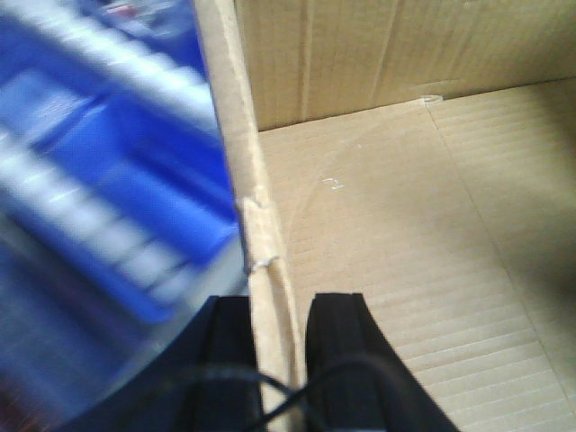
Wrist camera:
**Question:** Determine whether the surface at (468,344) or the surface at (460,175) is closer to the camera. Reply in plain English.
**Answer:** Of the surface at (460,175) and the surface at (468,344), the one nearer the lens is the surface at (468,344).

**Question:** Determine whether the surface at (233,102) or the surface at (476,360) is closer to the camera. Reply in plain English.
**Answer:** Of the surface at (476,360) and the surface at (233,102), the one nearer the lens is the surface at (233,102).

**Question:** What distance separates the carton at (379,225) from the camera? Reply in plain English.
**Answer:** From the lens, the carton at (379,225) is about 30.9 centimeters away.

**Question:** What distance is the surface at (495,188) from the camera at? Reply in plain English.
**Answer:** Measured from the camera, the surface at (495,188) is 32.0 centimeters away.

**Question:** What's the camera depth reading for the surface at (454,301)? Reply in plain English.
**Answer:** The depth at the surface at (454,301) is 28.5 centimeters.

**Question:** how far apart the carton at (379,225) and the surface at (468,344)
Reply in plain English.
**Answer:** The distance of the carton at (379,225) from the surface at (468,344) is about 9.1 centimeters.

